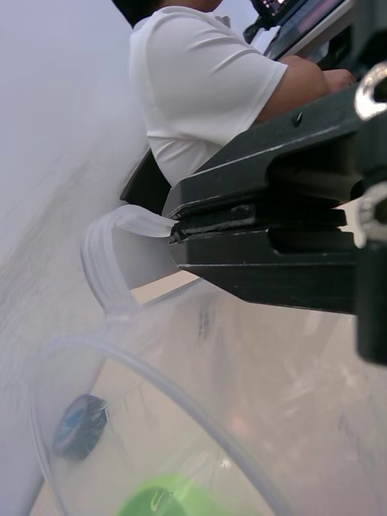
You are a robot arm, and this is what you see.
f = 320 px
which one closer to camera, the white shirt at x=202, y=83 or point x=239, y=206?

Point x=239, y=206 sits closer.

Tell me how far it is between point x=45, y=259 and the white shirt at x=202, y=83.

The distance is about 0.486m.

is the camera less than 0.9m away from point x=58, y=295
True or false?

true

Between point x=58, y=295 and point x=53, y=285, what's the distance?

Roughly 0.024m.

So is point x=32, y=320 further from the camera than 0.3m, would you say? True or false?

true

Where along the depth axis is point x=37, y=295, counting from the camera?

The camera is 0.649m from point x=37, y=295.

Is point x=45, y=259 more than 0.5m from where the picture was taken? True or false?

true

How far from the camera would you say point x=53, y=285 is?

Looks like 0.677m.

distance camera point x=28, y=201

I'd say 0.676m.

